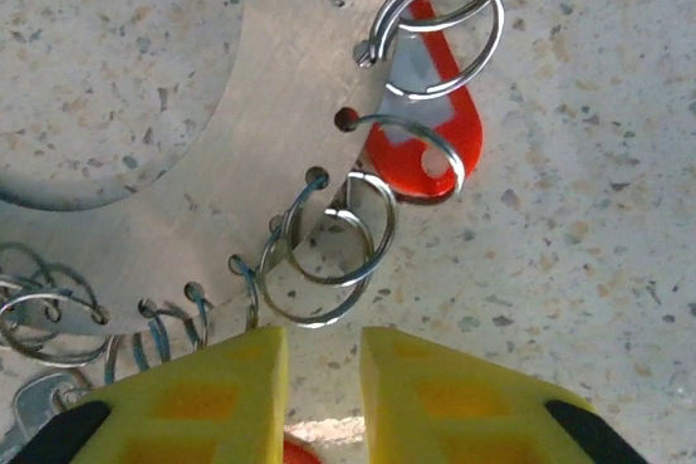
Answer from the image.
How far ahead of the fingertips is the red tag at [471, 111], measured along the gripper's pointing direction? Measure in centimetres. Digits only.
1.9
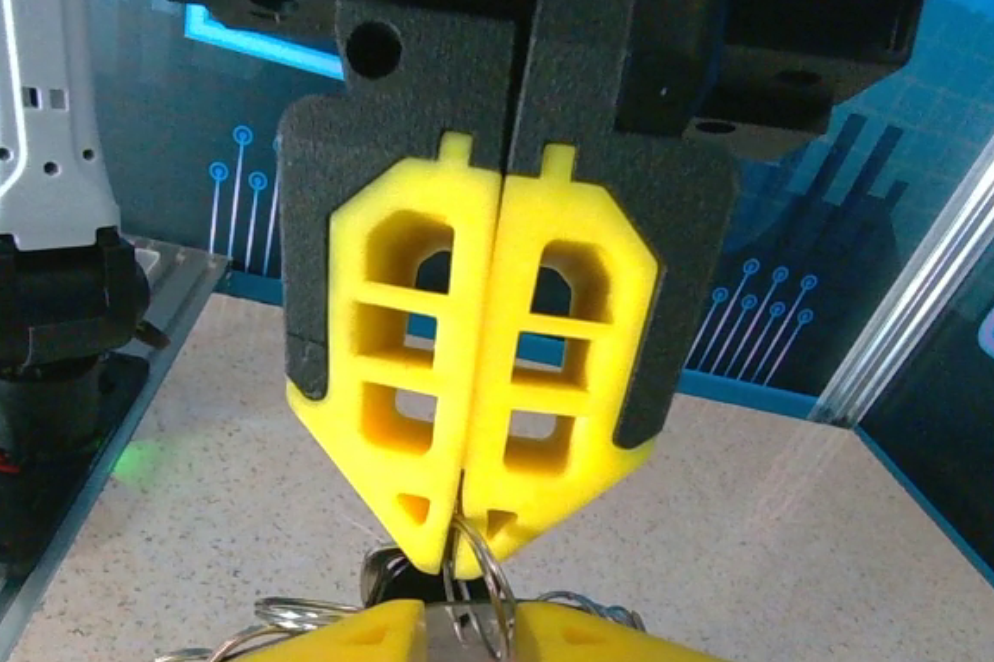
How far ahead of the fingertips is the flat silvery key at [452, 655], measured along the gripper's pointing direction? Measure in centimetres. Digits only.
0.8
